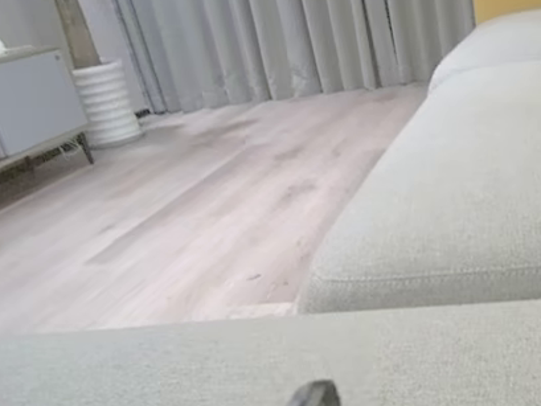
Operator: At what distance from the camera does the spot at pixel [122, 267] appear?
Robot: It's roughly 194.3 cm from the lens.
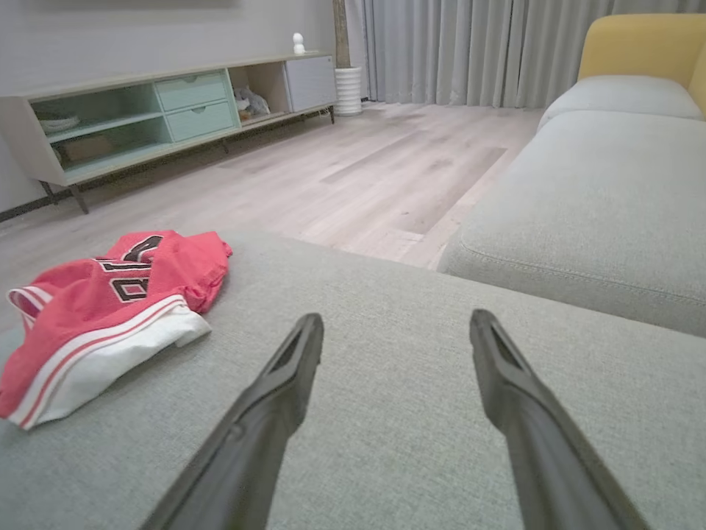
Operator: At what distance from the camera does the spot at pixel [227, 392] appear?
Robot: It's roughly 28.8 cm from the lens.
